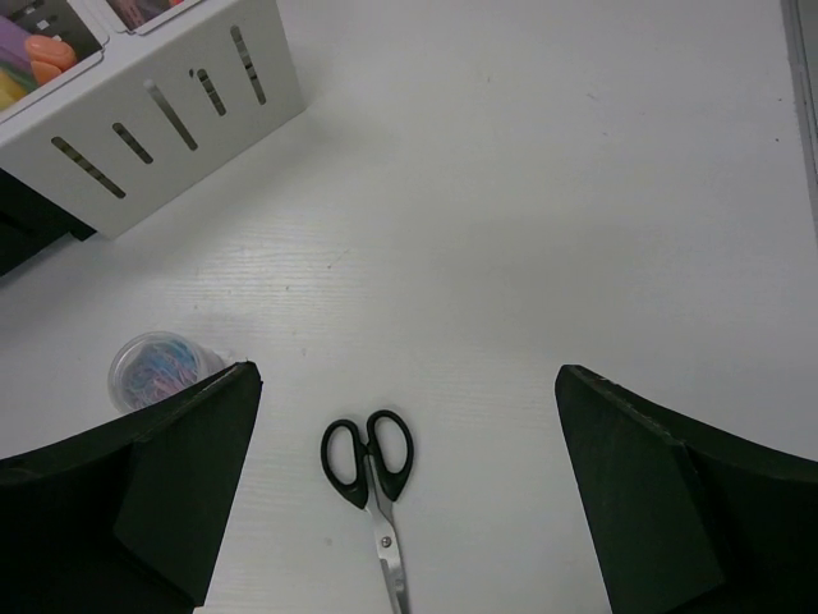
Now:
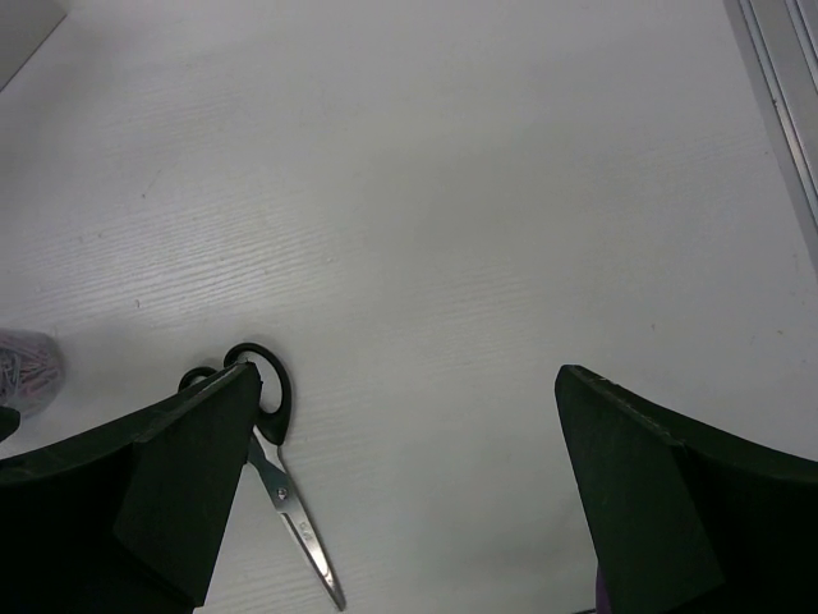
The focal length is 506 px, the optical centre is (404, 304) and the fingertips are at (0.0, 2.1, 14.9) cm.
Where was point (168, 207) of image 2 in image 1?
[347, 281]
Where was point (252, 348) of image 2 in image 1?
[389, 415]
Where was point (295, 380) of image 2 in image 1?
[418, 447]
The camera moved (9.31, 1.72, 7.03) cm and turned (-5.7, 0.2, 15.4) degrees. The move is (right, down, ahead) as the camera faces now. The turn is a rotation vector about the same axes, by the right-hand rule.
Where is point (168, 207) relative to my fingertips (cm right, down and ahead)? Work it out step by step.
In image 1: (347, 281)
Lens distortion: small
Without the rotation = (347, 281) rotated by (5.7, -0.2, -15.4) degrees = (334, 247)
Parallax in x = 334 − 168 = 166 px
Pixels from centre = 334 − 404 = -70 px
Depth = (focal length × move right − pixels from centre × move ahead) / parallax = (506 × 9.31 − (-70) × 7.03) / 166 = (4710.86 − (-492.1)) / 166 = 5202.96 / 166 = 31.3 cm
Right of the camera ≈ -14.8 cm
Down from the camera ≈ -6.1 cm
From the fingertips = (right, down, depth) − fingertips = (-14.8, -6.1, 31.3) − (0.0, 2.1, 14.9) = (-14.8, -8.2, 16.4) cm
If I closed now, would that point be between the fingertips? no
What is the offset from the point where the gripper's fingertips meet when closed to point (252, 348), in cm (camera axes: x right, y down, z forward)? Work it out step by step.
In image 1: (389, 415)
Lens distortion: small
Without the rotation = (389, 415) rotated by (5.7, -0.2, -15.4) degrees = (410, 364)
Parallax in x = 410 − 252 = 158 px
Pixels from centre = 410 − 404 = 6 px
Depth = (focal length × move right − pixels from centre × move ahead) / parallax = (506 × 9.31 − 6 × 7.03) / 158 = (4710.86 − 42.18) / 158 = 4668.68 / 158 = 29.5 cm
Right of the camera = (x − centre x) × depth / focal length = (252 − 404) × 29.5 / 506 = -8.9 cm
Down from the camera = (y − centre y) × depth / focal length = (348 − 304) × 29.5 / 506 = 2.6 cm
From the fingertips = (right, down, depth) − fingertips = (-8.9, 2.6, 29.5) − (0.0, 2.1, 14.9) = (-8.9, 0.5, 14.6) cm
If I closed now, would that point be between the fingertips? no
